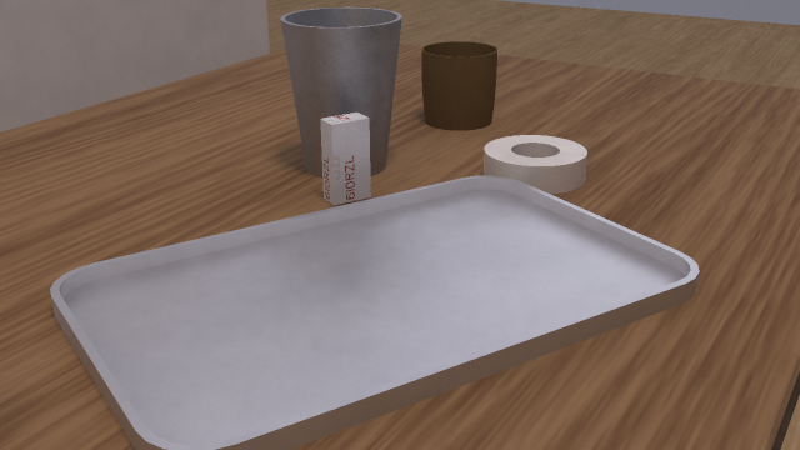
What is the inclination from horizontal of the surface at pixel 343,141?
90 degrees
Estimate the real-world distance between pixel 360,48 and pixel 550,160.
14cm
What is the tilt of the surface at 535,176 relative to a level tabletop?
90 degrees
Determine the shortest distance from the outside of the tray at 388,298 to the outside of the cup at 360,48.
6cm
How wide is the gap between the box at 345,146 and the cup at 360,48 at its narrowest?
2cm
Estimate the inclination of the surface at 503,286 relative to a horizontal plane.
0 degrees
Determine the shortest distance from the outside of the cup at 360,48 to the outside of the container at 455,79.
7cm
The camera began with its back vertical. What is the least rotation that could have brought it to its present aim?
23 degrees
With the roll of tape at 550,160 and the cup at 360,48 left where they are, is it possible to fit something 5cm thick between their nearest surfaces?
Yes
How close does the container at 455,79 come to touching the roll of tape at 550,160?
8cm
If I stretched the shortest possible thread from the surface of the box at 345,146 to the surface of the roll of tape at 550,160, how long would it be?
8cm
